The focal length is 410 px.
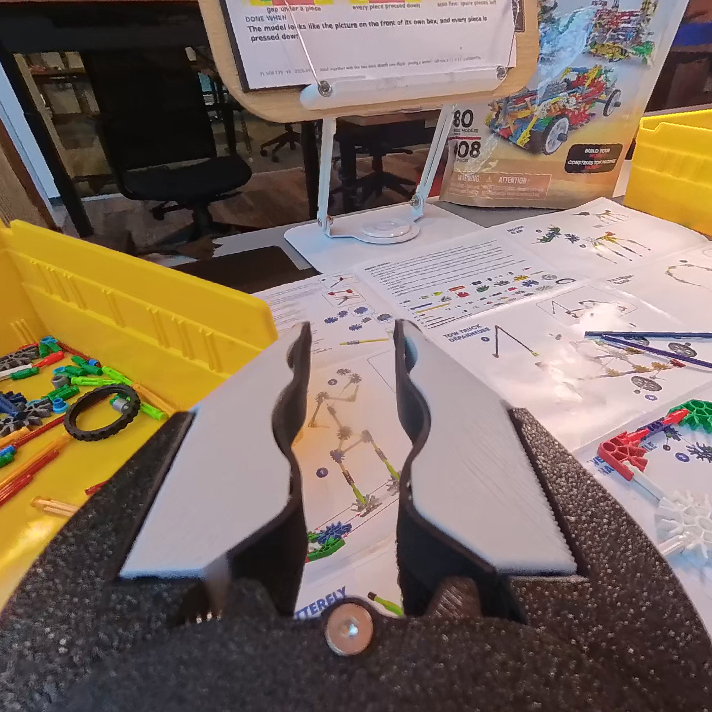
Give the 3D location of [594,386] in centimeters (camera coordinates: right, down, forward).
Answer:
(16.5, 2.3, 27.8)

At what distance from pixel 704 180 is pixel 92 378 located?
0.646 meters

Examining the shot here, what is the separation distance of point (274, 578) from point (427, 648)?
0.107ft

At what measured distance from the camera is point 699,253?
0.427m

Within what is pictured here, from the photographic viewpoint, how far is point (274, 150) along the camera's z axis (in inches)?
166.95

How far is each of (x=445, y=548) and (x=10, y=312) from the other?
40.2 cm

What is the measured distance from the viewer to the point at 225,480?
7.7 cm

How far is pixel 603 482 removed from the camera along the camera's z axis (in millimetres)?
217

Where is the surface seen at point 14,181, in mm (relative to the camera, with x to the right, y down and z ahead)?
(-1581, -799, 1954)

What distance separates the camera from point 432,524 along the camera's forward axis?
0.069 metres

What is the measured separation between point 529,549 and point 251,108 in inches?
15.32

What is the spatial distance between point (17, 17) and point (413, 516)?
1.823m

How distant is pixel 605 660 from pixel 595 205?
2.010 ft

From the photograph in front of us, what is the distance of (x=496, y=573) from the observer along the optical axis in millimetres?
61

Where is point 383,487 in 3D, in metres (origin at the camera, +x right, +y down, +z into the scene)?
(0.016, 0.074, 0.222)

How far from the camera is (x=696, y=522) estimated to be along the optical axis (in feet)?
0.623

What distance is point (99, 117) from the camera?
5.948 feet

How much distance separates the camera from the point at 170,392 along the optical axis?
0.273 m
